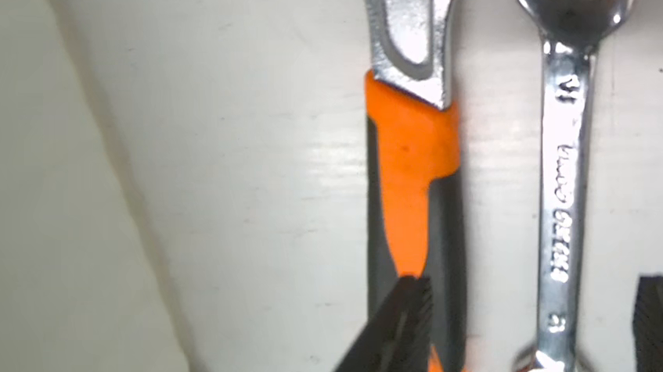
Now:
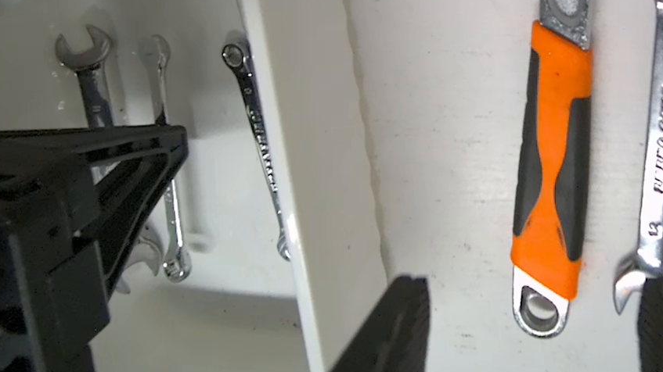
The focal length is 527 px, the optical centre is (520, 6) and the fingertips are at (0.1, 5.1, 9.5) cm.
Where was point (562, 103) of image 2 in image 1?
[416, 186]
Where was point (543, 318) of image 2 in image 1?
out of view
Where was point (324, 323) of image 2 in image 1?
out of view
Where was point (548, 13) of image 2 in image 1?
[384, 62]
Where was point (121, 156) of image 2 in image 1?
out of view
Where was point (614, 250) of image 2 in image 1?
[508, 344]
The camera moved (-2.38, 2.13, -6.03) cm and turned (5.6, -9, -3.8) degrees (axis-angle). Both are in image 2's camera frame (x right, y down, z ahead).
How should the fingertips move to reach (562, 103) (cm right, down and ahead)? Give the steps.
Match in image 1: (416, 186)
Lens distortion: small
With the camera's turn undone = (416, 186) rotated by (-5.6, 9, 3.8) degrees = (484, 237)
Shift in y = 237 − 103 = 134 px
Pixels from centre = 237 − 6 = 231 px
Depth = (focal length × move down − pixels from centre × move ahead) / shift = (527 × 2.13 − 231 × (-6.03)) / 134 = (1122.51 − (-1392.93)) / 134 = 2515.44 / 134 = 18.8 cm
Right of the camera ≈ 1.5 cm
Down from the camera ≈ 3.2 cm
Offset = (right, down, depth) − fingertips = (1.5, 3.2, 18.8) − (0.1, 5.1, 9.5) = (1.4, -1.9, 9.3) cm
Would closing now pinch that exact spot? no
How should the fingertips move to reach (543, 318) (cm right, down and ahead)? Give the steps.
Match in image 1: out of view, so can't triangulate
Depth ≈ 21.4 cm
Right of the camera ≈ 0.9 cm
Down from the camera ≈ 11.8 cm
Offset = (right, down, depth) − fingertips = (0.9, 11.8, 21.4) − (0.1, 5.1, 9.5) = (0.8, 6.7, 11.9) cm
Would closing now pinch that exact spot? no
